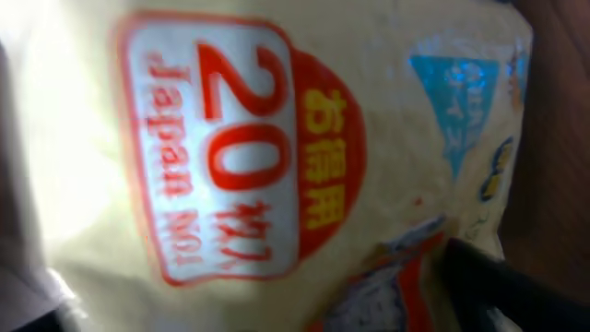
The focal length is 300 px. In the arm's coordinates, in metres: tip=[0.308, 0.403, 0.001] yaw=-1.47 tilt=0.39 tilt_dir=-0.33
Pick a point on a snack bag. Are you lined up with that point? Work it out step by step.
Snack bag: at (257, 166)
Where the gripper would land: (291, 274)
Offset right in the image ~ -0.012 m
Offset up in the image ~ 0.035 m
Image right, in the arm's axes = (cos(yaw), sin(yaw)) = (cos(-1.47), sin(-1.47)) = (0.101, -0.995)
Image up, in the arm's axes = (-sin(yaw), cos(yaw)) = (0.995, 0.101)
Move = offset right * image right + offset up * image up = -0.012 * (0.101, -0.995) + 0.035 * (0.995, 0.101) = (0.034, 0.015) m
Target = tip + move = (0.308, 0.403) + (0.034, 0.015) = (0.342, 0.418) m
Distance to move = sqrt(0.034**2 + 0.015**2) = 0.037 m
Lined up (within 0.02 m)? 0.037 >= 0.02, so no
